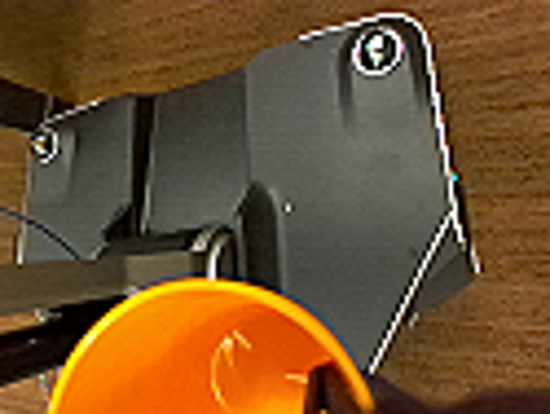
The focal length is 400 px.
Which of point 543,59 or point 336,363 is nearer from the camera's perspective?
point 336,363

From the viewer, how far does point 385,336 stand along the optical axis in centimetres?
39.5

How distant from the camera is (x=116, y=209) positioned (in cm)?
58.0

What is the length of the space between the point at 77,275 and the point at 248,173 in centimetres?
27.4

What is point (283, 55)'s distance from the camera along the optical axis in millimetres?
507

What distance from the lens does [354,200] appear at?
438mm

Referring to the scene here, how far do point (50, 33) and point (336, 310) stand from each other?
0.941 meters

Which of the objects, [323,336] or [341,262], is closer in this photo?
[323,336]

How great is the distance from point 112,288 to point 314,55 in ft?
1.159

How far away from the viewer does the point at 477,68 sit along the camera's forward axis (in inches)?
21.45

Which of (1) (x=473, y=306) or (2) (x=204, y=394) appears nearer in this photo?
(2) (x=204, y=394)

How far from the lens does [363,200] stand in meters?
0.434

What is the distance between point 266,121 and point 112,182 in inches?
10.20

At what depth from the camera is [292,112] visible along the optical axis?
1.600 ft

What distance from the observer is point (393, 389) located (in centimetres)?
10.6

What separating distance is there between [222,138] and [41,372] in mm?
363

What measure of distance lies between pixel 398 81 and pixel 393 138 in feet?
0.218

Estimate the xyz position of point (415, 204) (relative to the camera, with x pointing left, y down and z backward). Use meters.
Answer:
(-0.147, -0.002, -0.412)

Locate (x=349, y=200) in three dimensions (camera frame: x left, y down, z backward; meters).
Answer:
(-0.083, -0.007, -0.439)

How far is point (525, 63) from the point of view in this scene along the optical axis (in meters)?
0.530

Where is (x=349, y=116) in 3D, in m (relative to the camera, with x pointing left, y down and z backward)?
(-0.087, -0.105, -0.459)

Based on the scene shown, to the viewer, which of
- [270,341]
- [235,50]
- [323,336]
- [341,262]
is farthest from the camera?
[235,50]

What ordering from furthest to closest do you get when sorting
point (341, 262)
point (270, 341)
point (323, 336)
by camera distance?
1. point (341, 262)
2. point (270, 341)
3. point (323, 336)
